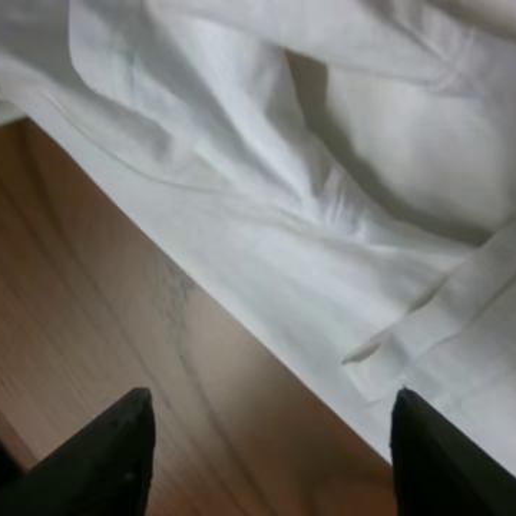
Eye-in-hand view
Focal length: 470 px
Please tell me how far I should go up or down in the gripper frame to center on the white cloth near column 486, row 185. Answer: Up by 3.1 cm.
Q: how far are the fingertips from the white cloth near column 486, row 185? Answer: Approx. 10.2 cm.
